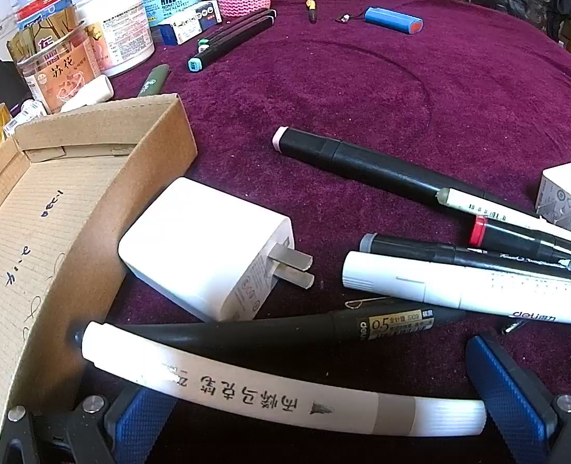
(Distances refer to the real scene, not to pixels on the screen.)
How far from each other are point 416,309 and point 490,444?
0.197ft

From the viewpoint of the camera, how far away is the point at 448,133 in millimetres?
182

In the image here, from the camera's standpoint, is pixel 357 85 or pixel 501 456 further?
pixel 357 85

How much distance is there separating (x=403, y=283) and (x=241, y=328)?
0.182 feet

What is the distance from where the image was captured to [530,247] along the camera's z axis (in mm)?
102

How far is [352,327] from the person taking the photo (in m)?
0.098

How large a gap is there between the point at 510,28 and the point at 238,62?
0.461 metres

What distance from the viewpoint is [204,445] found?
0.306 feet

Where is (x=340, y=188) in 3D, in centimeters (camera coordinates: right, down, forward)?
(2.7, -2.2, 15.9)

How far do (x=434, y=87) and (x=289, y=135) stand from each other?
0.142 meters

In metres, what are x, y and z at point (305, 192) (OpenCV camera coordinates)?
(0.010, -0.020, 0.160)

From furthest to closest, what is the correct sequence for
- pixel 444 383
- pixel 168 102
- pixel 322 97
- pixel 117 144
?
pixel 322 97 > pixel 117 144 > pixel 168 102 > pixel 444 383

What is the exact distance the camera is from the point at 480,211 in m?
0.121

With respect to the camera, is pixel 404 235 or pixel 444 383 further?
pixel 404 235

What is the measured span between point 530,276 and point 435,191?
6.1 cm

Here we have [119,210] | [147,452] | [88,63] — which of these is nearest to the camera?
[147,452]

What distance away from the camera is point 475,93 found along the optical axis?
0.703ft

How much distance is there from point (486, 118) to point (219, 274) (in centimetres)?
21.2

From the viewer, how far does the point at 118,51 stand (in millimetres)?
291

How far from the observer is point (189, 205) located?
12.4 cm

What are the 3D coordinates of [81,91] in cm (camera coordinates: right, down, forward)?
(-20.7, -13.7, 25.0)

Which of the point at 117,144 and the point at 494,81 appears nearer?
the point at 117,144

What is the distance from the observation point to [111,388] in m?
0.107
